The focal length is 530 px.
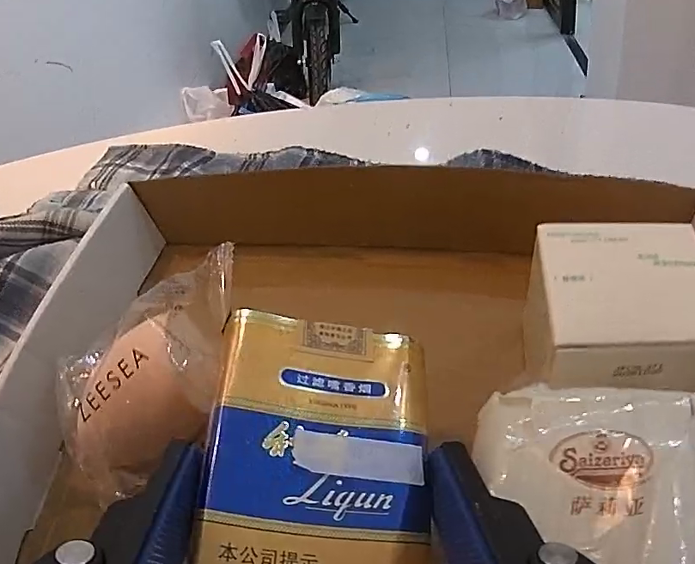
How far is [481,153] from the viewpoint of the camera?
0.244 m

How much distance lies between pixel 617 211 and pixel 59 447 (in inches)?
8.91

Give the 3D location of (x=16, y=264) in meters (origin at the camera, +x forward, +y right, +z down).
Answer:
(0.226, -0.164, -0.011)

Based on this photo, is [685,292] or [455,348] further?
[455,348]

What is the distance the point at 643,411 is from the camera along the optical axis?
10.3 centimetres

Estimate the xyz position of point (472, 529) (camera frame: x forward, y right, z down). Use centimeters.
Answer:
(8.3, 2.2, 4.2)

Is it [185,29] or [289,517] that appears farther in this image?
[185,29]

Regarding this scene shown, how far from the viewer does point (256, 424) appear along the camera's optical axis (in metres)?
0.111

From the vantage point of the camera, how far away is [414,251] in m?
0.212

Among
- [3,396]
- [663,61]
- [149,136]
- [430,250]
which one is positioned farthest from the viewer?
[663,61]

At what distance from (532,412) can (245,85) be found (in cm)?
136.9

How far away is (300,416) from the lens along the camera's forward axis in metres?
0.113

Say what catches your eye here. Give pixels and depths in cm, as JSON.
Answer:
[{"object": "small cream carton", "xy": [626, 294], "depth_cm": 12.3}, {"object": "white sachet", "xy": [600, 482], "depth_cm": 9.8}, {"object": "bagged beige sponge", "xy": [132, 405], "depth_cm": 13.2}]

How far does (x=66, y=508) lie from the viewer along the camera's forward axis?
0.159 m

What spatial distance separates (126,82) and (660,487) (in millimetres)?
1396

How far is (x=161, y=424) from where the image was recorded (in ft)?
0.431

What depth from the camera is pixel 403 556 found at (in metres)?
0.099

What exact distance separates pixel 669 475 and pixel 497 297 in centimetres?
10.4
